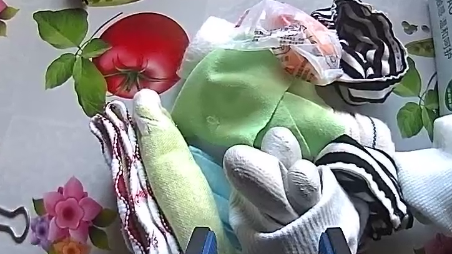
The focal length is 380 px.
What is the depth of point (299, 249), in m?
0.140
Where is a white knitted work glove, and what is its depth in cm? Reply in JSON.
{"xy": [285, 200], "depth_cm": 13.9}
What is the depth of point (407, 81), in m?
0.265
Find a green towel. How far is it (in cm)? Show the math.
Position in the image: (236, 93)
Edge pixels: (178, 94), (330, 108)
Apparent span = sqrt((330 - 178)^2 + (108 - 94)^2) = 153 px
Real span ≈ 8.4 cm
Depth = focal length * real span / apparent span = 380 * 8.4 / 153 = 20.9 cm
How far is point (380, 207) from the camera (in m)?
0.173
